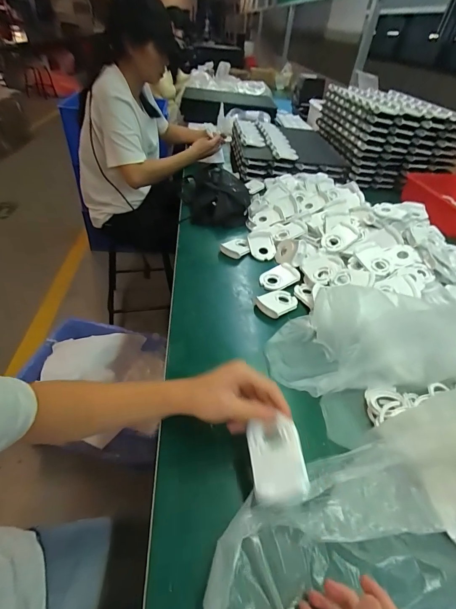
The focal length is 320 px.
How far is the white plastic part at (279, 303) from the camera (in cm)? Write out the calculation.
Endpoints: (254, 303), (298, 303)
Actual size ≈ 8.2 cm
Size in pixels = 298 - 254 = 44 px
Distance = focal length × actual size / size in pixels = 320 × 8.2 / 44 = 59.6 cm
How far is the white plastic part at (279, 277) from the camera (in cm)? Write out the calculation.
Endpoints: (261, 286), (296, 269)
Actual size ≈ 8.1 cm
Size in pixels = √((296 - 261)² + (286 - 269)²) = 39 px
Distance = focal length × actual size / size in pixels = 320 × 8.1 / 39 = 66.5 cm
